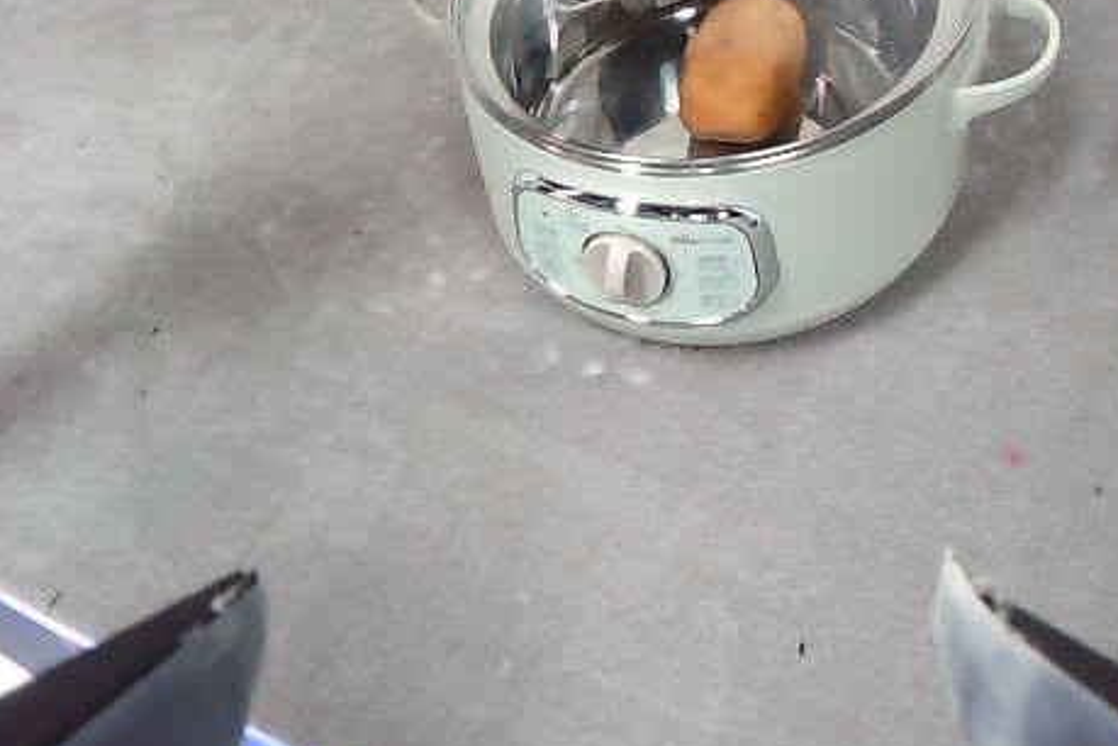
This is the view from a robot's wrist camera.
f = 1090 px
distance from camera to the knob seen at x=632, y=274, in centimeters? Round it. The knob seen at x=632, y=274 sits about 47 cm away.
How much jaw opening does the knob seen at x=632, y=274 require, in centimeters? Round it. My estimate is 4 cm.
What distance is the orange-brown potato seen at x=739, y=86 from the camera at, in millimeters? Estimated at 517 mm.
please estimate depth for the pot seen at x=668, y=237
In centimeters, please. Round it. 45 cm or so.
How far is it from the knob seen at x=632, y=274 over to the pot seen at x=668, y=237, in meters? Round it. It's about 0.03 m.
